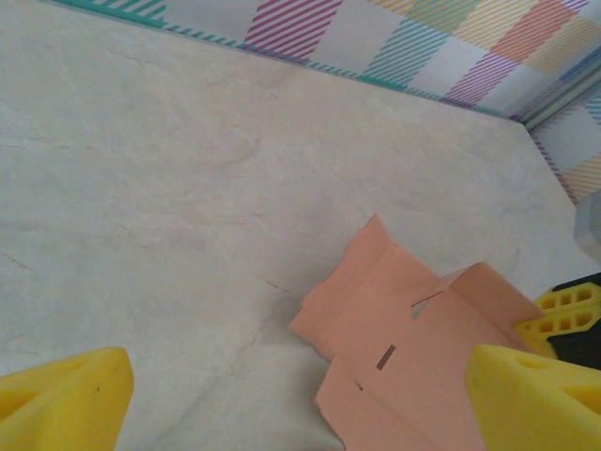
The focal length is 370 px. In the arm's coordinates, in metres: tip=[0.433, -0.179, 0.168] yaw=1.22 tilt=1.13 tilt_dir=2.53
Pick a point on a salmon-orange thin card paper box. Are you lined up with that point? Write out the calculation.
Salmon-orange thin card paper box: pixel (391, 394)
Spot straight below the gripper: (170, 428)
Gap right in the picture ≈ 0.149 m
Gap up in the picture ≈ 0.028 m
Picture right, in the arm's axes = (cos(yaw), sin(yaw)) = (cos(1.22), sin(1.22)) = (0.344, 0.939)
Picture up, in the arm's axes = (-sin(yaw), cos(yaw)) = (-0.939, 0.344)
Move = gap right × picture right + gap up × picture up = 0.149 × (0.344, 0.939) + 0.028 × (-0.939, 0.344) = (0.025, 0.150) m
Goal = tip + move = (0.433, -0.179) + (0.025, 0.150) = (0.458, -0.029) m
Length of the move = √(0.025² + 0.150²) = 0.152 m
Lined up (within 0.02 m)? 0.152 ≥ 0.02, so no
